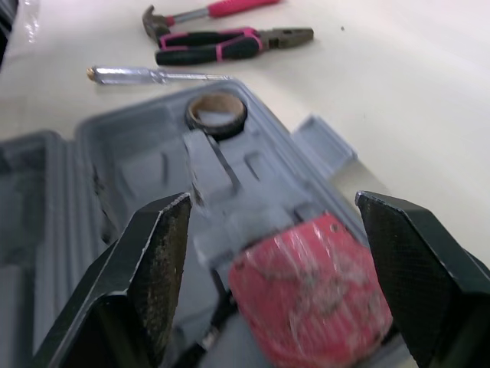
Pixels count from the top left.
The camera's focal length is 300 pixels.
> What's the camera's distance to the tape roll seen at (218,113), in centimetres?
Depth: 21.9 cm.
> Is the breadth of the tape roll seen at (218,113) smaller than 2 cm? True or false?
False.
